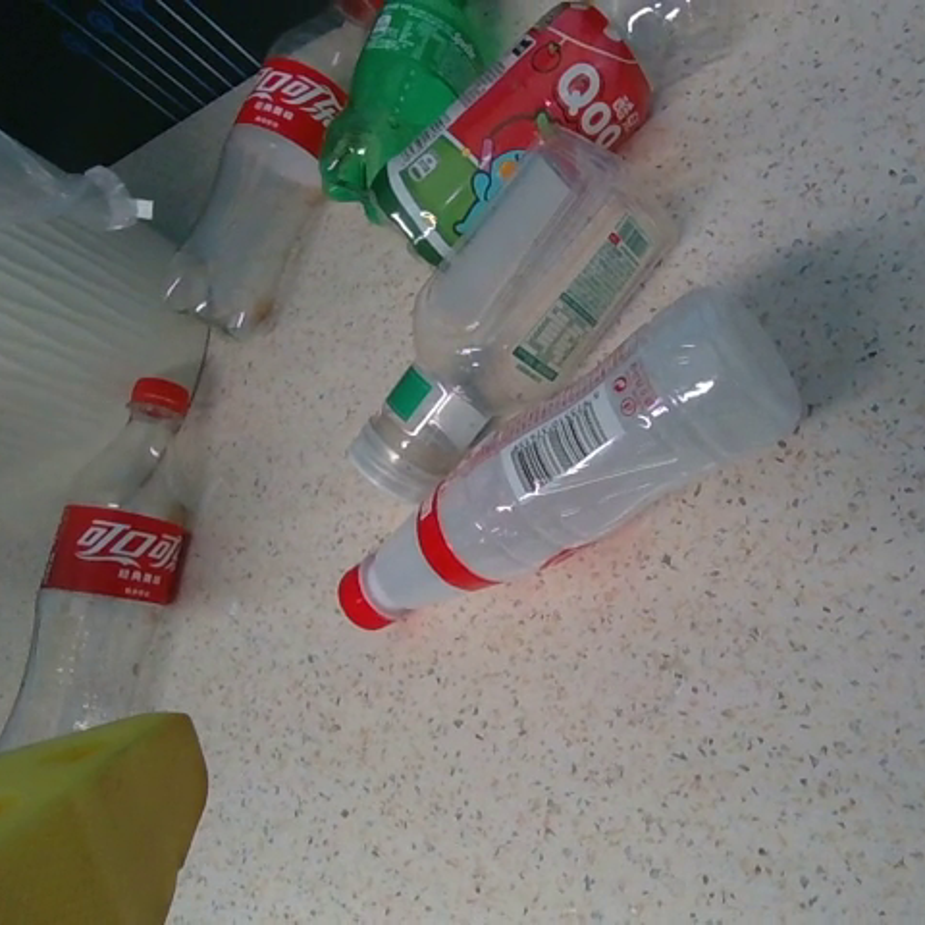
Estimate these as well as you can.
Q: Seen from the camera, is the motion right or left when the hand shifts sideways from where the green bottle seen at (421, 56) is to where the red-labelled bottle seen at (122, 534) is?
A: left
Q: Asked to hand over the right-hand one of the two as seen in the picture, which would you give, the green bottle seen at (421, 56) or the red-labelled bottle seen at (122, 534)?
A: the green bottle
